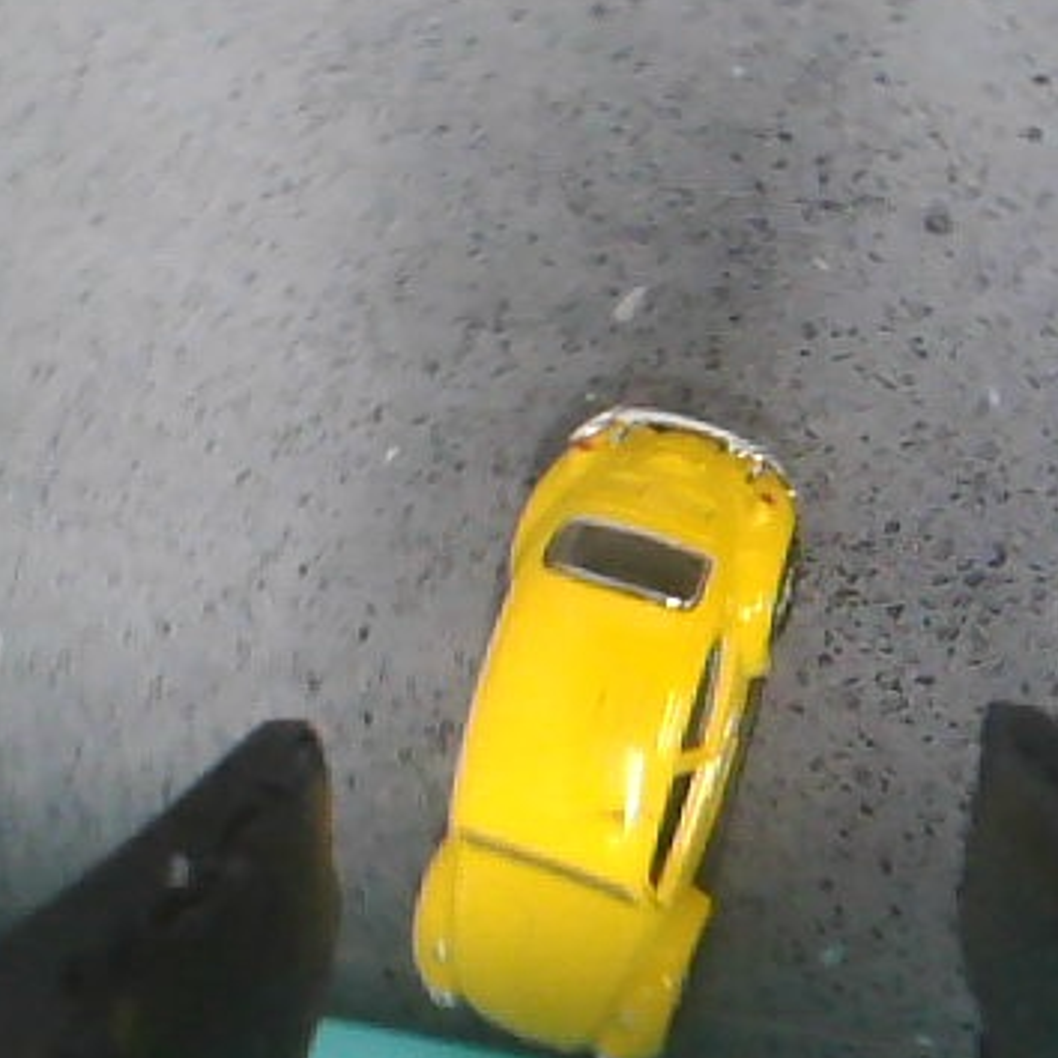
Measured across, the yellow beetle located at [563, 913] comes to 4.6 centimetres.
End to end, the yellow beetle located at [563, 913] spans about 10.1 centimetres.
